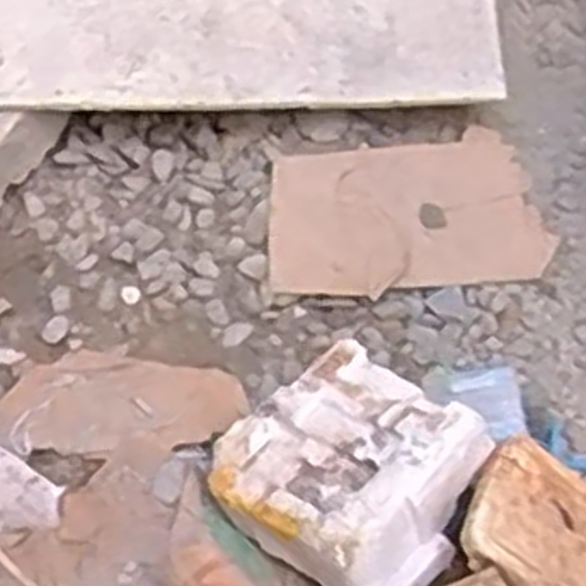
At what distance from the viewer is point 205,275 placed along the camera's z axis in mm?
1011

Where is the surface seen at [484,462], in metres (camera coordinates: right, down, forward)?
(0.142, 0.126, 0.847)

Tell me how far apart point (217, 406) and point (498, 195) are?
0.318m

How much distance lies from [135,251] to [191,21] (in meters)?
0.219

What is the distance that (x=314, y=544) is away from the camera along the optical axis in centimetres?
79.2

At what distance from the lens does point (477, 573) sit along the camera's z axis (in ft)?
2.510

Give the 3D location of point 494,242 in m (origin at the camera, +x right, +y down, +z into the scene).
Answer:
(0.175, -0.043, 1.008)

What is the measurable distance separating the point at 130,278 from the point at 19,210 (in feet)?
0.445

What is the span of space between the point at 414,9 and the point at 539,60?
13.9 centimetres

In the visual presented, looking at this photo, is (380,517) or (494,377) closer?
(380,517)

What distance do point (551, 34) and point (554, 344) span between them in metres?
0.322

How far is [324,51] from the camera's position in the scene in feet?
3.409

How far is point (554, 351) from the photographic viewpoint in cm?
96.3

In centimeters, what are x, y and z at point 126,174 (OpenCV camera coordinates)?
(-15.6, -11.0, 106.3)

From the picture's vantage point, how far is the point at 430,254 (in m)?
1.001

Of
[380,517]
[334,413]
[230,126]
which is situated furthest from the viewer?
[230,126]

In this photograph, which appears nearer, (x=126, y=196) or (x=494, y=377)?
(x=494, y=377)

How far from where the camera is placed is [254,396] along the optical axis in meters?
0.954

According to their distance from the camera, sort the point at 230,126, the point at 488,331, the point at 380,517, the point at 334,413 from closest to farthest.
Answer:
the point at 380,517, the point at 334,413, the point at 488,331, the point at 230,126

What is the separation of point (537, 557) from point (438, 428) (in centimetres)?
11.3

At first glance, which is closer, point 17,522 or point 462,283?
point 17,522

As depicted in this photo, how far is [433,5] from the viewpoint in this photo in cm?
106.7

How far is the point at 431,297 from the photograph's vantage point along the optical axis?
98.4 centimetres
